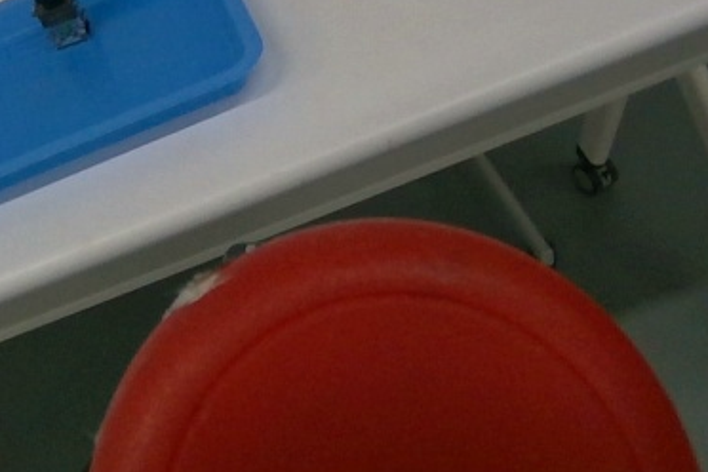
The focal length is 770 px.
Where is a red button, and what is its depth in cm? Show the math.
Pixel: (393, 400)
Endpoints: (113, 400), (670, 400)
Apparent size = 670 - 113 = 557 px
Physical size ~ 5.5 cm
Distance = focal length * physical size / apparent size = 770 * 5.5 / 557 = 7.6 cm
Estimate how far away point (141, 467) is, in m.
0.072
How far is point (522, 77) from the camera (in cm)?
50.4
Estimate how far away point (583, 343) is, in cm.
7.4
